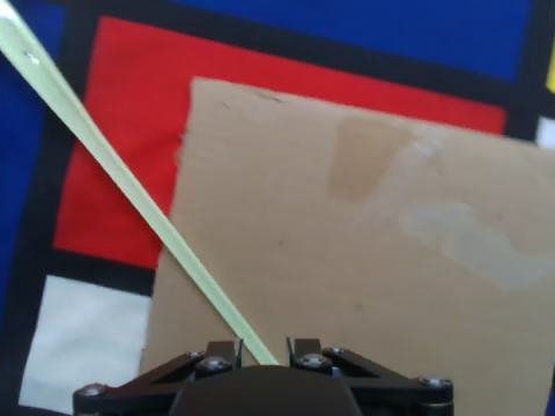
Prompt: How far back from the lens is the surface at (x=552, y=17) in centimetres? Number only.
Response: 37.4

Prompt: Compute the depth of the surface at (x=300, y=213) in camera coordinates. Measure in centimetres. Number only.
Response: 37.4

Prompt: What is the distance between the camera and the surface at (x=172, y=216) in centimetres? Number only.
Response: 37.6

Prompt: Give me the depth of the surface at (x=539, y=205). Measure in centimetres. Number only.
Response: 37.6

Prompt: Tell me how far into the scene the surface at (x=315, y=110) sits, measured from the camera. Measure in centimetres. Number only.
Response: 37.4

Prompt: The surface at (x=172, y=156) — depth in centimetres? Number only.
Response: 37.7

